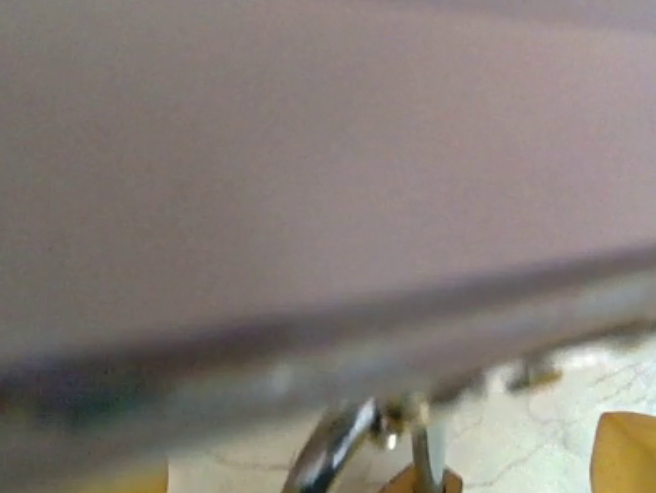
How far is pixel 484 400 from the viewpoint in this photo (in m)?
0.136

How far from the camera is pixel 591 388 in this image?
151 millimetres

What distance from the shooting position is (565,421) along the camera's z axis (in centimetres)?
14.5

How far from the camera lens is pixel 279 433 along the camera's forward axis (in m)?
0.113

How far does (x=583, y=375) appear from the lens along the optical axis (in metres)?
0.150

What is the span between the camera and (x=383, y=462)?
0.392ft

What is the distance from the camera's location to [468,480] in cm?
13.0

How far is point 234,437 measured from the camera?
0.108 metres

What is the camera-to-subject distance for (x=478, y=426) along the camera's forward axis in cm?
13.3

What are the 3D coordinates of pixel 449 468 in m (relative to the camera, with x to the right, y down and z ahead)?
(0.024, 0.043, 0.129)

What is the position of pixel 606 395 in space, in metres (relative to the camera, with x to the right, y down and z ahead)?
(0.066, 0.035, 0.153)
